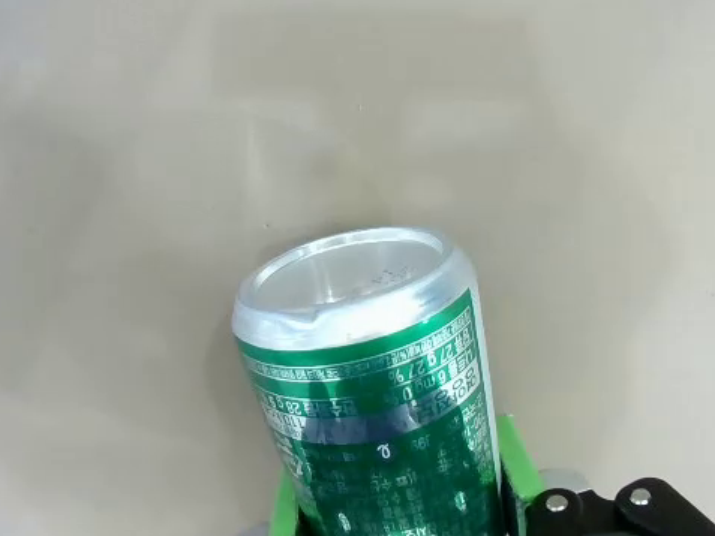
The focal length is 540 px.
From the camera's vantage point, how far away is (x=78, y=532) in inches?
6.83

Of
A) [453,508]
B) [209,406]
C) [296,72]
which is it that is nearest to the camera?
[453,508]

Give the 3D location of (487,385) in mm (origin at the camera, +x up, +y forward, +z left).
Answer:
(-25, 111, -28)

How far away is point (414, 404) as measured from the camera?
3.80 inches

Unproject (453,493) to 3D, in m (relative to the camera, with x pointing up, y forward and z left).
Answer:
(-0.046, 0.104, -0.020)

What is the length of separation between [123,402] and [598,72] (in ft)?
0.546

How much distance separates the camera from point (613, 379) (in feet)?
0.516

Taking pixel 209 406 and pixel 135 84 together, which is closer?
pixel 135 84

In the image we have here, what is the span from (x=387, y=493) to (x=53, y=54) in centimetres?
13.4

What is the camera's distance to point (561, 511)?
94 millimetres

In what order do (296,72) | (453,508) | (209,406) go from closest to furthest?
(453,508)
(296,72)
(209,406)

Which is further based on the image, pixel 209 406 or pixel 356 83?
pixel 209 406

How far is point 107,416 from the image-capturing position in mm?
155

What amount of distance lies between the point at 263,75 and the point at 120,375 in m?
0.096

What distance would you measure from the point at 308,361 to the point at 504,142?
0.077 meters

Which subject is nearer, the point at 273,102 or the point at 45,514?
the point at 273,102

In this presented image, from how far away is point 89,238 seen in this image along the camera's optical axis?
0.136 m

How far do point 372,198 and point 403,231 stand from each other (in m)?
0.012

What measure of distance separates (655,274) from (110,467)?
0.611 feet

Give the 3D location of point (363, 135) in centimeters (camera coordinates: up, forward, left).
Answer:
(3.3, 13.1, -0.1)

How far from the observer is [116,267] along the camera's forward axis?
0.458 ft

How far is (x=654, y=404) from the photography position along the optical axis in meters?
0.162

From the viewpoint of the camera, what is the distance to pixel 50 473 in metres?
0.163
